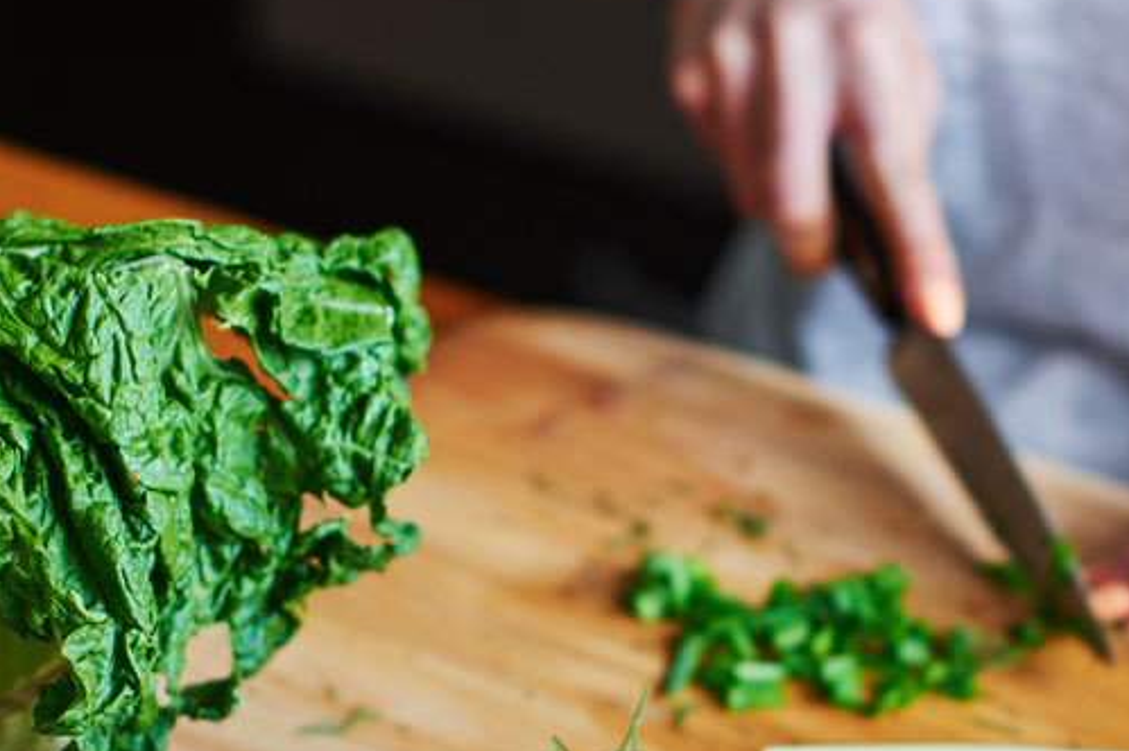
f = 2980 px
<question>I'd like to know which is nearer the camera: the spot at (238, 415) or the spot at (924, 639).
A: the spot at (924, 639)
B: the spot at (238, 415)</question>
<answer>B</answer>
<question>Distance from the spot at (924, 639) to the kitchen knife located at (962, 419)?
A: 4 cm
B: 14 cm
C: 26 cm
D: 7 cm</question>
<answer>D</answer>
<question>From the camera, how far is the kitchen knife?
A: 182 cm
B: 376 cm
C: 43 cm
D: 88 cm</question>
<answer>D</answer>
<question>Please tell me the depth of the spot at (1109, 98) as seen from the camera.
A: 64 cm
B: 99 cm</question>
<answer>B</answer>
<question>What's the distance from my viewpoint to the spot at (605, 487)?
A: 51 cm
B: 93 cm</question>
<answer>B</answer>
